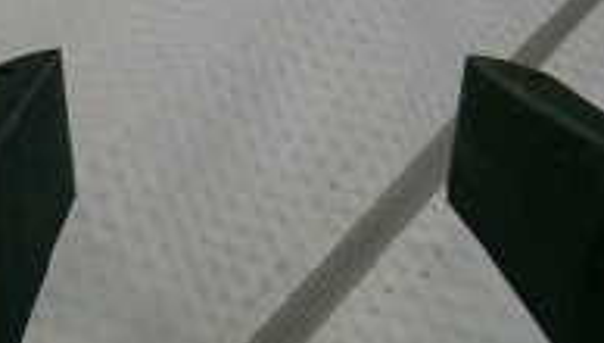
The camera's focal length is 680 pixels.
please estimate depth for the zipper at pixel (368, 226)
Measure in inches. 7.5 inches
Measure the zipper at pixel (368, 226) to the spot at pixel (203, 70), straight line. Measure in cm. 6.7 centimeters
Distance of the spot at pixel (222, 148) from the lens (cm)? 19.2 centimeters
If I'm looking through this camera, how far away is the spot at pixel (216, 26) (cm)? 21.3 centimeters
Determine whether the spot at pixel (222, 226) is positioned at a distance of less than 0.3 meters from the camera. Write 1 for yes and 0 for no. 1
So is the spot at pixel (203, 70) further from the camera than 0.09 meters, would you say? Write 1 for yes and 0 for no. 1
